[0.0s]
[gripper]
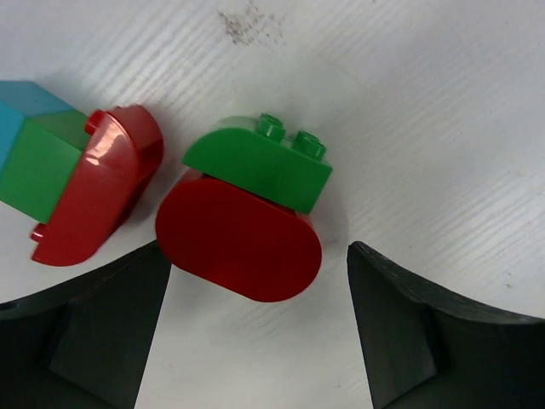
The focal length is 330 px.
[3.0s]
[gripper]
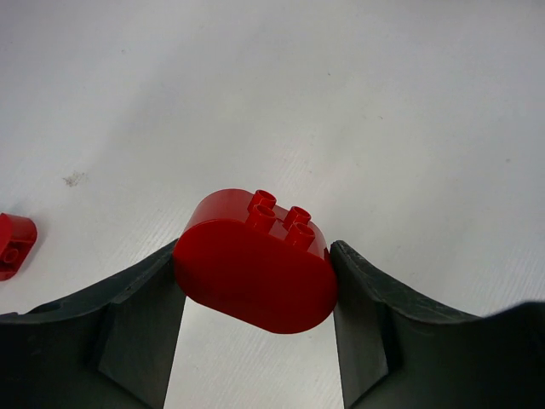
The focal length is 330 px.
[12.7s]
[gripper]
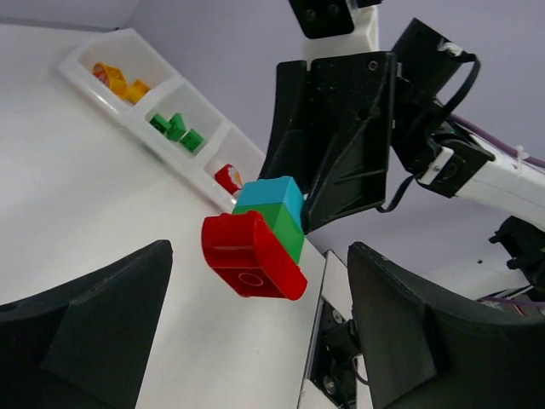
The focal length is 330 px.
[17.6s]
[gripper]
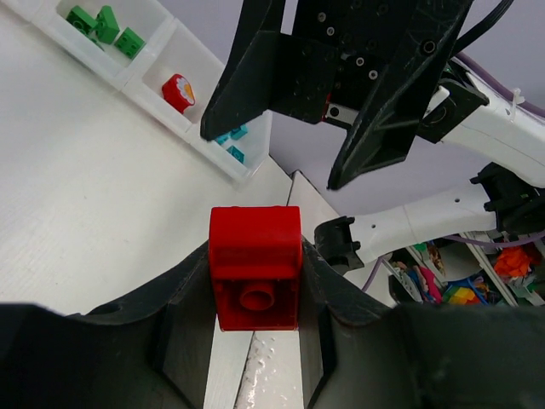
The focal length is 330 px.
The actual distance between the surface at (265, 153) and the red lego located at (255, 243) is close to 19.2 inches.
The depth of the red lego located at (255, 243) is 4.3 inches.
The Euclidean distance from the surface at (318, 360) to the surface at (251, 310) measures 2.2 inches.
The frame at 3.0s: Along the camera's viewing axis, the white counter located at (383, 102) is 13.0 inches out.
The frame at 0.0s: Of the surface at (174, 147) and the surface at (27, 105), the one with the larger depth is the surface at (174, 147).
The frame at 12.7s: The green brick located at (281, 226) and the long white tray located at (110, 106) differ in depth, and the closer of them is the green brick.
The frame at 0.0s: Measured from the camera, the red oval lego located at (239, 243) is 4.7 inches away.
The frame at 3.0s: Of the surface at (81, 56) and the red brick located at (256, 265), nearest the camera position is the red brick located at (256, 265).
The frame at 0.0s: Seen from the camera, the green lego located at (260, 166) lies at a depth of 4.4 inches.
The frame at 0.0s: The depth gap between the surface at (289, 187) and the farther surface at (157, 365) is 2.6 inches.
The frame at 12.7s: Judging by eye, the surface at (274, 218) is 6.4 inches from the camera.
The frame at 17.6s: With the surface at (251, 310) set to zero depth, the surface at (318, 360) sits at -2.1 inches.
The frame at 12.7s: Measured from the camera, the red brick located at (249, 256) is 5.7 inches away.
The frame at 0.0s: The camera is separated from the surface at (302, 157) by 4.4 inches.
